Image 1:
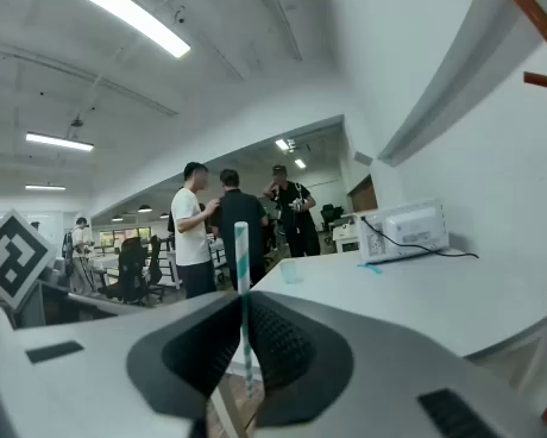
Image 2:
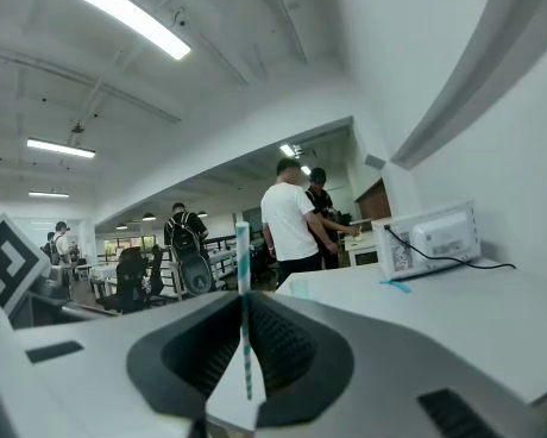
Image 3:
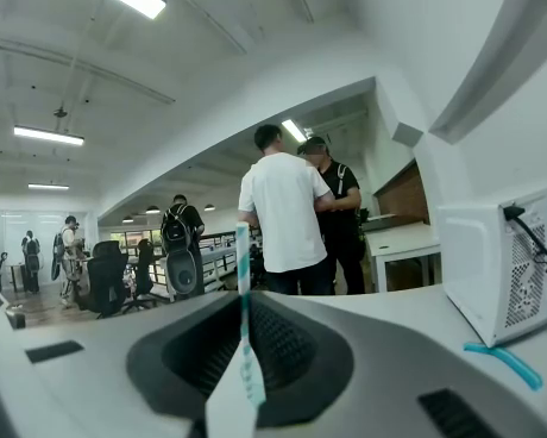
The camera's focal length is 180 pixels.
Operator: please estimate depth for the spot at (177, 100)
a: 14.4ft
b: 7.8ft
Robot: b
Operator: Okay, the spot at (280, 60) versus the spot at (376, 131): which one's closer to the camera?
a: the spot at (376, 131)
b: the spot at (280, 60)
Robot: b
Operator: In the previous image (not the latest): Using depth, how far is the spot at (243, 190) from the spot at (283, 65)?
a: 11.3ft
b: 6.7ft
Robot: a
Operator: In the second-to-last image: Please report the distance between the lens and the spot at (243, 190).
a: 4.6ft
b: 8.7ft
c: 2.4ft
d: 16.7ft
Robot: d
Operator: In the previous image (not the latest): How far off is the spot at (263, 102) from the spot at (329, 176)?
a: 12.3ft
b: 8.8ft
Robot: a
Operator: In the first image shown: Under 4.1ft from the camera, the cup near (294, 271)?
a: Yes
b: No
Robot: a
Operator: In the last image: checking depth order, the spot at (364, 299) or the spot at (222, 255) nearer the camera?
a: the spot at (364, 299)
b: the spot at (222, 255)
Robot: a
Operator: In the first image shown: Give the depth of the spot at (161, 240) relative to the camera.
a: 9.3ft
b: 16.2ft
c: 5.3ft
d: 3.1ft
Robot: a
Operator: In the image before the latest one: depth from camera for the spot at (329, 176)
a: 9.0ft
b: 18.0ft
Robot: b
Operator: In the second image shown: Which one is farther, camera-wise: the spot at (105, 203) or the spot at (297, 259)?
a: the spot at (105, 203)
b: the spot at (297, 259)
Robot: a
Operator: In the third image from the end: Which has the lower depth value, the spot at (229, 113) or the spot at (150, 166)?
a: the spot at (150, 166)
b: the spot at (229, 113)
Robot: b
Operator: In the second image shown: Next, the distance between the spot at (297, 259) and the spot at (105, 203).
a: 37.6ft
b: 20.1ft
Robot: b
